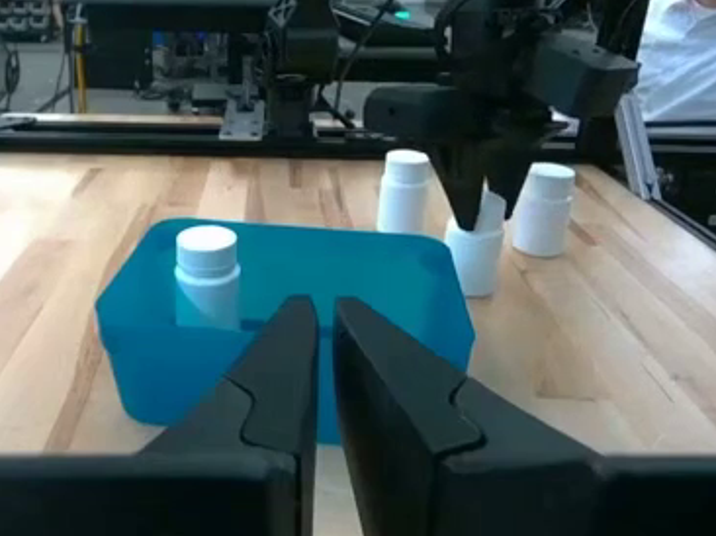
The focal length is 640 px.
From the end effector fingertips to the bottle at pixel [208, 268] it is 27 cm.
Measured along the approach axis, the fingertips are short of the teal-blue basket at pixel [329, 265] by 29 cm.
Laterally, the teal-blue basket lies away from the gripper tips by 3 cm to the right.
